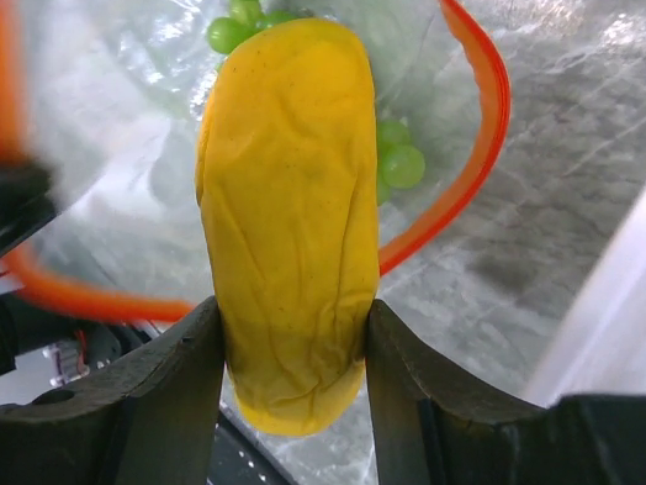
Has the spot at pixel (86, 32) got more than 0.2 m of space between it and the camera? yes
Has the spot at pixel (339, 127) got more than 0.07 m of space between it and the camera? yes
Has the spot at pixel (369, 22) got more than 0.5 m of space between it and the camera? no
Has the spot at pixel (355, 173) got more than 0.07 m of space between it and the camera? yes
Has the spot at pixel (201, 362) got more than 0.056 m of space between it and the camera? yes
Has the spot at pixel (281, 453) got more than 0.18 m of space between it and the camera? yes
